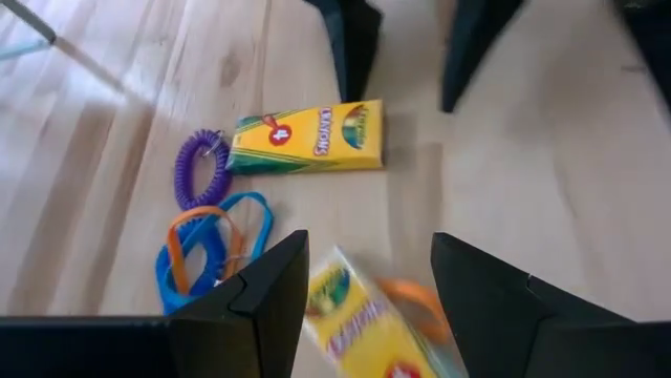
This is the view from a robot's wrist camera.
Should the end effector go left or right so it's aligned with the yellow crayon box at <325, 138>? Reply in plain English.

To reach the yellow crayon box at <325, 138>, the hand has to go left.

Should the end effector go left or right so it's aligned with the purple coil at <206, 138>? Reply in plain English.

To reach the purple coil at <206, 138>, the hand has to go left.

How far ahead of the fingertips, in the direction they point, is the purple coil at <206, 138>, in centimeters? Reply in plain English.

To be level with the purple coil at <206, 138>, the gripper must still advance 13.5 cm.

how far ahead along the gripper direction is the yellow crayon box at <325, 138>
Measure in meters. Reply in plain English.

Ignoring sideways offset, the yellow crayon box at <325, 138> is ahead of the fingertips along the gripper's pointing direction by 0.100 m.

